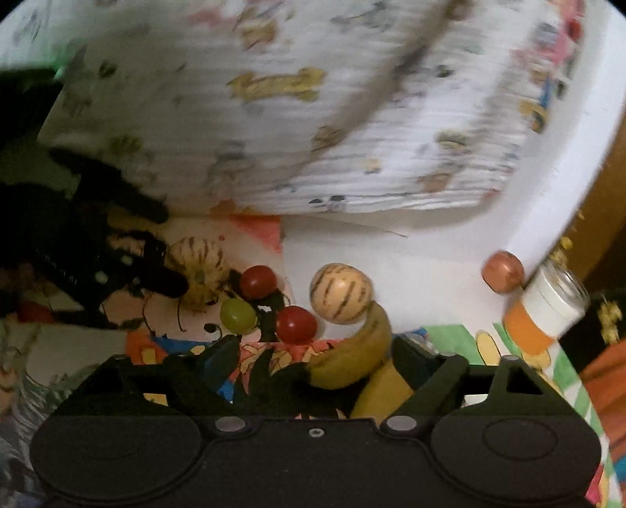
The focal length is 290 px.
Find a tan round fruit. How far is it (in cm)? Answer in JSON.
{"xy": [340, 292], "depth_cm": 22.3}
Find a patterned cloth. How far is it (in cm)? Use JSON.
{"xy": [227, 106], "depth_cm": 19.3}
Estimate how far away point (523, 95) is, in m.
0.215
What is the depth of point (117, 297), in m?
0.199
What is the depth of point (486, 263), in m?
0.398
